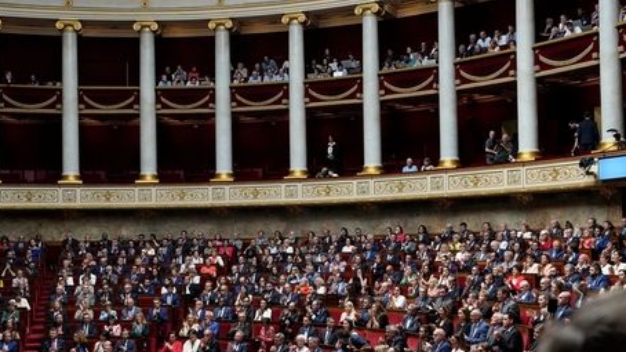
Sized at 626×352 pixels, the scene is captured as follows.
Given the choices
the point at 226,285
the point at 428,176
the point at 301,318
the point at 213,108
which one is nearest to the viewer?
the point at 301,318

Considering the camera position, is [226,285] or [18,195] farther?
[18,195]

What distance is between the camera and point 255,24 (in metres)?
30.0

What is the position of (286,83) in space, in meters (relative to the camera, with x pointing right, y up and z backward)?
(-0.93, 3.19, -28.18)

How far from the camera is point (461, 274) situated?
17347 millimetres

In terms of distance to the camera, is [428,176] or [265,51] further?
[265,51]

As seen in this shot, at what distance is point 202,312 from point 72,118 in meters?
12.6

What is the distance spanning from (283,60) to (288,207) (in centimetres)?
645

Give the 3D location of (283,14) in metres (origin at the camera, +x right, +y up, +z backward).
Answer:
(-1.02, 5.55, -28.22)

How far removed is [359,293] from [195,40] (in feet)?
53.7

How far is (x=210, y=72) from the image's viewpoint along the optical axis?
31415mm

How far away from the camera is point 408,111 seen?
29.5 m

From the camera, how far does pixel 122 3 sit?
2904cm

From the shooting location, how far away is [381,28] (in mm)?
29447

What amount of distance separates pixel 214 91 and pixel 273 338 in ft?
48.1

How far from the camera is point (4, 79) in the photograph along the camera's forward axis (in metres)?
30.4

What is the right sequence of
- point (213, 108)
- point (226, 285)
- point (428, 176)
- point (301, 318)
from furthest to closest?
point (213, 108) > point (428, 176) > point (226, 285) > point (301, 318)

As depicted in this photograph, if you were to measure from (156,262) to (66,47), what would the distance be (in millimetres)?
9978

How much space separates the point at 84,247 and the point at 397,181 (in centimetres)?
984

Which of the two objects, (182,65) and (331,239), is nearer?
(331,239)

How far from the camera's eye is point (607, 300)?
122cm

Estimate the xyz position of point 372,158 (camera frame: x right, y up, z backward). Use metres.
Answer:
(1.96, 0.58, -26.38)

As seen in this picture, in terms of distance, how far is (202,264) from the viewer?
74.5 ft
